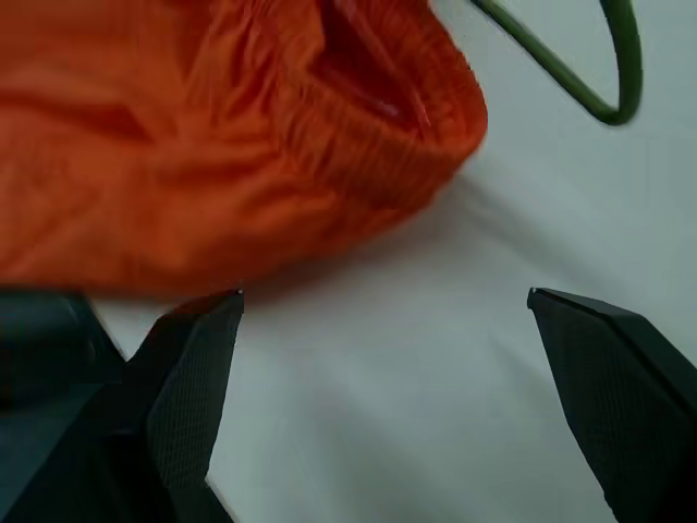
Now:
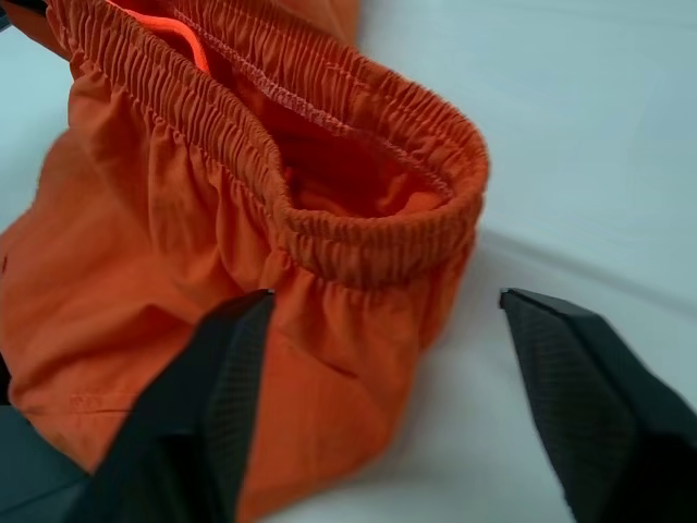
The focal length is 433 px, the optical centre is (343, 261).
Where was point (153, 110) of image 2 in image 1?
out of view
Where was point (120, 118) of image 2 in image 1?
out of view
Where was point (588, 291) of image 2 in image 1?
[492, 154]
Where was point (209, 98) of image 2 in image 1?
out of view
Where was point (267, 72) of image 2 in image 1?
out of view
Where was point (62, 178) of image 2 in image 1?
out of view
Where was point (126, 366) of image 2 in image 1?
[54, 126]
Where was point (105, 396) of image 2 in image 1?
[28, 147]
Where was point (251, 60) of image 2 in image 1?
out of view
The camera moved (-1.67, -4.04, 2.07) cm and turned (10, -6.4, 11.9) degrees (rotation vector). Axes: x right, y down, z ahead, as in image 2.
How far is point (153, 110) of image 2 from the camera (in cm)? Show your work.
Same point in image 1: out of view, so can't triangulate
Depth by eye ≈ 15.9 cm
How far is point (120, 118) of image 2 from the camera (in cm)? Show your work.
Same point in image 1: out of view, so can't triangulate
Depth by eye ≈ 16.7 cm
